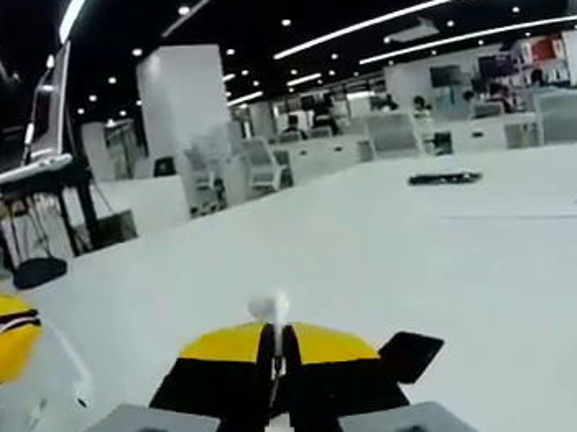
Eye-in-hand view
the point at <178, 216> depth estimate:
83.8 in
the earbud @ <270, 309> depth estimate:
5.1 in
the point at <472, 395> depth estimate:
5.8 in
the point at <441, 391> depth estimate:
6.2 in
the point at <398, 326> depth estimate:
9.2 in
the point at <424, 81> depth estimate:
187.9 in
